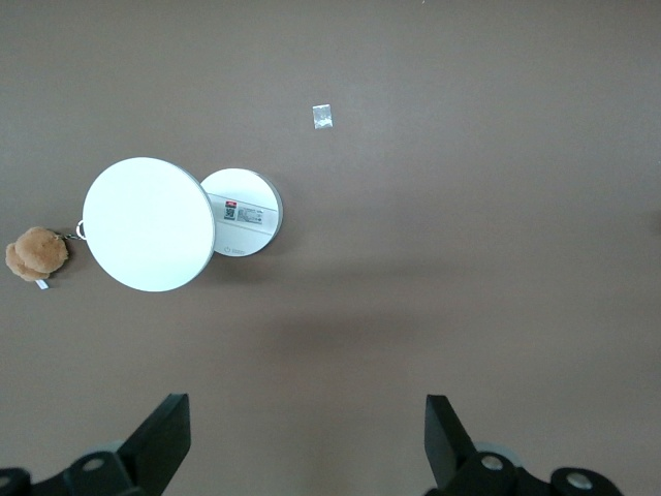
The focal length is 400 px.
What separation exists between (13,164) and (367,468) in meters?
0.689

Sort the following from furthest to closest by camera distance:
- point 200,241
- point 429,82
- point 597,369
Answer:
point 597,369 > point 429,82 > point 200,241

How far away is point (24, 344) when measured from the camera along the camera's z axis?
1.982ft

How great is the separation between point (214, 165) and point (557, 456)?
67.9 centimetres

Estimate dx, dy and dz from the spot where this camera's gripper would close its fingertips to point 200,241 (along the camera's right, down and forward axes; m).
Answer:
(-0.104, -0.072, 0.179)

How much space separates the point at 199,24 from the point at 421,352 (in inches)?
21.62

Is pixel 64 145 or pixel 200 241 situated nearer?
pixel 200 241

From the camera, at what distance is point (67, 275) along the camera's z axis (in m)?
0.585

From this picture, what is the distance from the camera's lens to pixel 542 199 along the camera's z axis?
0.553m

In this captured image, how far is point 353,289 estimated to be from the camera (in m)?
0.580

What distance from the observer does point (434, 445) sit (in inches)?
5.36

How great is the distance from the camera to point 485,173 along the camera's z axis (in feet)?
1.801

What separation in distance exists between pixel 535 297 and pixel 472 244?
0.123 metres

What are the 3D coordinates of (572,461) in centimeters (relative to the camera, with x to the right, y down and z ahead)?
(37.4, 32.7, 62.1)

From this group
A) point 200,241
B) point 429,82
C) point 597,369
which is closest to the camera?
point 200,241

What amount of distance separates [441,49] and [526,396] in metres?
0.515

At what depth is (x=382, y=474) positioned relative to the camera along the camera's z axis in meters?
0.631

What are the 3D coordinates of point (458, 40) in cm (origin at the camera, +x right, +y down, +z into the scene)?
(16.3, -27.7, 52.0)

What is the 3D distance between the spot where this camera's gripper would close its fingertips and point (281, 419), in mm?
499

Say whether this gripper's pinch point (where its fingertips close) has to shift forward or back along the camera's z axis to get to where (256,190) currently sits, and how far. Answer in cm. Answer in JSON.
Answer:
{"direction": "forward", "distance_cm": 36.3}

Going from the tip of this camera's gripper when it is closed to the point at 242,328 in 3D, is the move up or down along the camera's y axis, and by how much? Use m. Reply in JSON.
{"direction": "down", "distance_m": 0.050}

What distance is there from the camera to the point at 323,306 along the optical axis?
0.585 m

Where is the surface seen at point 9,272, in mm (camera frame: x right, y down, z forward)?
(-478, 29, 585)

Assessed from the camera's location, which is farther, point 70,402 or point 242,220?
point 70,402

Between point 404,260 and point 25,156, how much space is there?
553 millimetres

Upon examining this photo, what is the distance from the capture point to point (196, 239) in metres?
0.343

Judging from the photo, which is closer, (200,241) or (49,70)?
(200,241)
